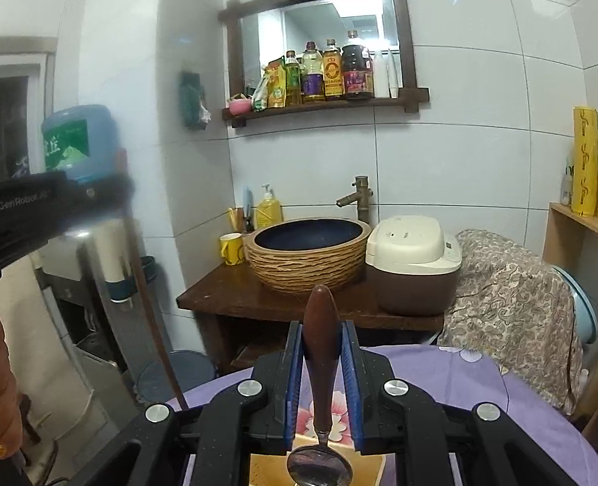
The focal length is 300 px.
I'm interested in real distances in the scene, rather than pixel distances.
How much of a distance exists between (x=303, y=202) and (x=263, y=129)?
1.096ft

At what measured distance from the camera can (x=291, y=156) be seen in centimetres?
113.7

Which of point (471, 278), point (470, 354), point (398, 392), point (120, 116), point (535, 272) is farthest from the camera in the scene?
point (120, 116)

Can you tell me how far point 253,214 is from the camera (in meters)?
1.222

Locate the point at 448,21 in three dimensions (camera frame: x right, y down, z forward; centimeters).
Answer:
(51.9, -81.3, 78.3)

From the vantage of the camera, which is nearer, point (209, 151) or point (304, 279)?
point (304, 279)

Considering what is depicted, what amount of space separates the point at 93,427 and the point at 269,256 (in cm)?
113.0

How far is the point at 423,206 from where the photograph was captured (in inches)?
40.98

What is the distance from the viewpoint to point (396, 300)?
0.674m

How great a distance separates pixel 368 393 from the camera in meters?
0.077

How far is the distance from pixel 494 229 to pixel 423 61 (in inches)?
26.58

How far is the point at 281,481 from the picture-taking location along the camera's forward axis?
272 mm

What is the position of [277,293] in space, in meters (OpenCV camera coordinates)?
(-0.063, 0.148, 0.878)

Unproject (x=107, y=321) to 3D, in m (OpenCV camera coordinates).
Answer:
(-0.618, 0.242, 0.808)

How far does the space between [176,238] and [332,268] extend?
514mm

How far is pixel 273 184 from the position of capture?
3.920ft

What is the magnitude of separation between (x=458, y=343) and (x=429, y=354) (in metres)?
0.205

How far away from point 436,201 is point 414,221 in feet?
1.069

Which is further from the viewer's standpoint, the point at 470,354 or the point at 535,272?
the point at 535,272

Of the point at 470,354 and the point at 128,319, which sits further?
the point at 128,319

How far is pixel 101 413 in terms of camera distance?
0.983 m

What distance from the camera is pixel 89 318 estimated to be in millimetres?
810

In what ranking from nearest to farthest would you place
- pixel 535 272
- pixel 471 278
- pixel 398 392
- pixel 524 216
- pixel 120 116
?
pixel 398 392, pixel 535 272, pixel 471 278, pixel 120 116, pixel 524 216
